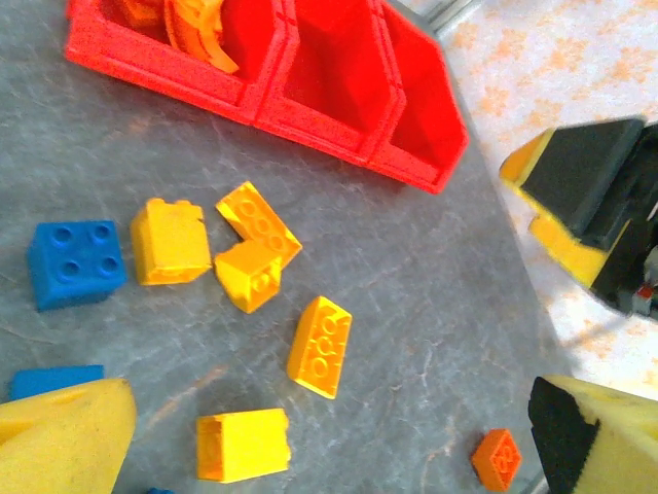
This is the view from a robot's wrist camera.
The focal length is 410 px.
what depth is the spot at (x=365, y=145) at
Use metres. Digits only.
0.362

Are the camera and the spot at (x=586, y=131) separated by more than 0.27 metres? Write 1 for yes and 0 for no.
0

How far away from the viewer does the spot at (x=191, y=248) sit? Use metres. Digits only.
0.228

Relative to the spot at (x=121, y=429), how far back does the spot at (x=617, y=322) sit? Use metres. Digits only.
0.495

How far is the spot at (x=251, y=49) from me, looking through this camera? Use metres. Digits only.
0.294

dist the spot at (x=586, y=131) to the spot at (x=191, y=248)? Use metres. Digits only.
0.213

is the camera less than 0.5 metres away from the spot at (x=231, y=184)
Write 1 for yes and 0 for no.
1

